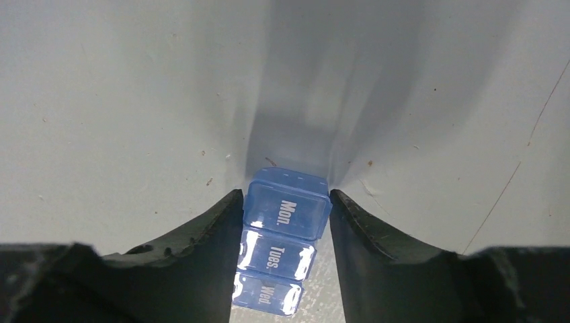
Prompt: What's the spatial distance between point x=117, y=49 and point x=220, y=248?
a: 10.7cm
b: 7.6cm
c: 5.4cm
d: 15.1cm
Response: a

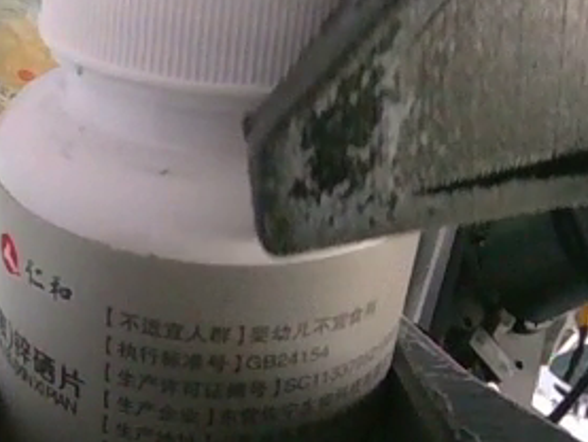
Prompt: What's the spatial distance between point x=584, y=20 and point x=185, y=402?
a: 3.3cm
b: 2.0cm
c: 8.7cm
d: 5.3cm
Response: d

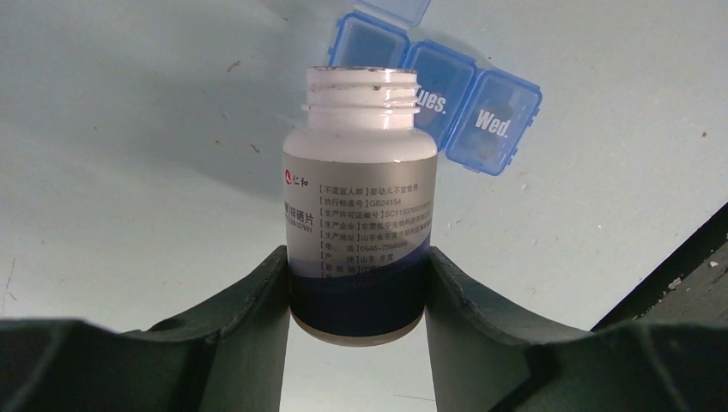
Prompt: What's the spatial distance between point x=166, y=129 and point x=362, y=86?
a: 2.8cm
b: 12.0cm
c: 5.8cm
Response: b

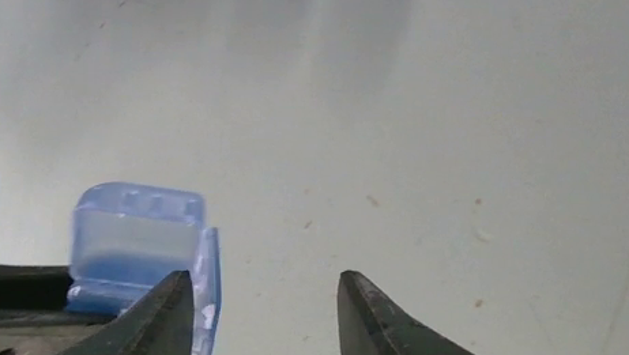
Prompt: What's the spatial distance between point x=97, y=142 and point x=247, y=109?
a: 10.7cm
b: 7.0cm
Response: a

